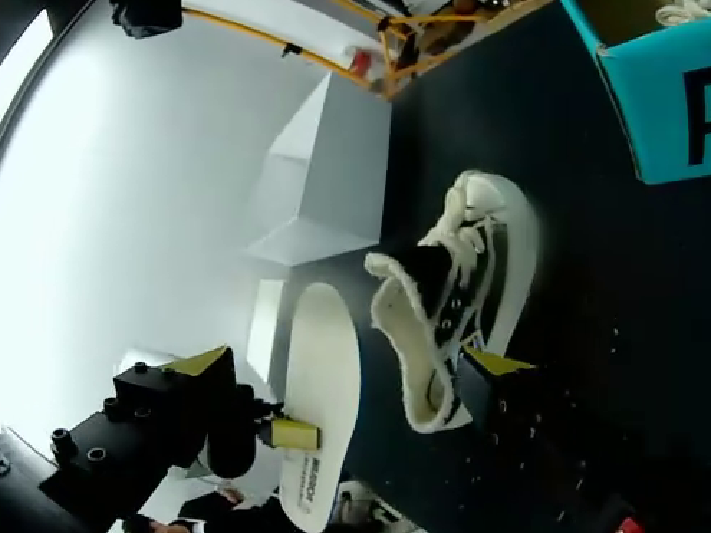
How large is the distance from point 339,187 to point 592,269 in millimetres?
356

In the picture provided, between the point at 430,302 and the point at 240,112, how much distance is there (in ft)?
5.81

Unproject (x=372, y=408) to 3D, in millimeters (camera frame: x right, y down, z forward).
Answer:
(25, 202, 398)

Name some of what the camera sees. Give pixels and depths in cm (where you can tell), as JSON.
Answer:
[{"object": "shoe", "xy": [458, 282], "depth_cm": 22.9}, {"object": "teal shoebox", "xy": [691, 92]}]

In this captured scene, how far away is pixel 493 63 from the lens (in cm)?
32.0

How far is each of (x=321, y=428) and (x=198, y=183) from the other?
1.56 meters

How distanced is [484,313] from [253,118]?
1775mm

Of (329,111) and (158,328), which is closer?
(329,111)

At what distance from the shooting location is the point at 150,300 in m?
1.27

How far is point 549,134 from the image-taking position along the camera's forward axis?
9.74 inches

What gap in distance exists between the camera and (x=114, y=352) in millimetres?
1140

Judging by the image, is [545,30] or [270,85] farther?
[270,85]

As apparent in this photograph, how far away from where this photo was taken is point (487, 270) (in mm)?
237

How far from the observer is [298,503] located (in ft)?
0.70

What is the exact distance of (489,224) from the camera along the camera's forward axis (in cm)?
24.2

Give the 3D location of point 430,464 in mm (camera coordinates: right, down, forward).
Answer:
(87, 230, 288)

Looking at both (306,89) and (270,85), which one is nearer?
(270,85)

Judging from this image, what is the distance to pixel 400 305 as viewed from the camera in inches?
11.14
